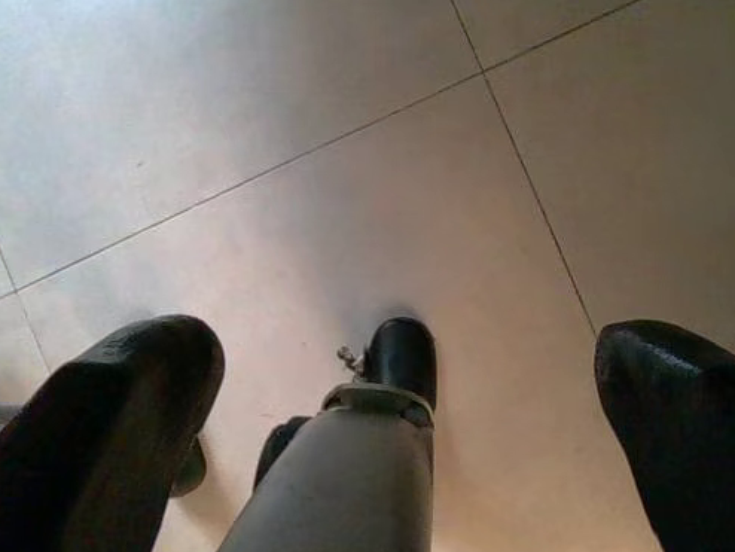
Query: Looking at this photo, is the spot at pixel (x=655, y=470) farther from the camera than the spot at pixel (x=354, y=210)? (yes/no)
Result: no
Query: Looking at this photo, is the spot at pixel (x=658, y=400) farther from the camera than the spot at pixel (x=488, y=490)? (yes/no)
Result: no
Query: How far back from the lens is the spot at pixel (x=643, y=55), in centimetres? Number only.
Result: 59.5
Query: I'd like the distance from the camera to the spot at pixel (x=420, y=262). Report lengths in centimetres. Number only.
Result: 62.7
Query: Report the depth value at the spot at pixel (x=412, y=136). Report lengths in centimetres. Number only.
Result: 62.4
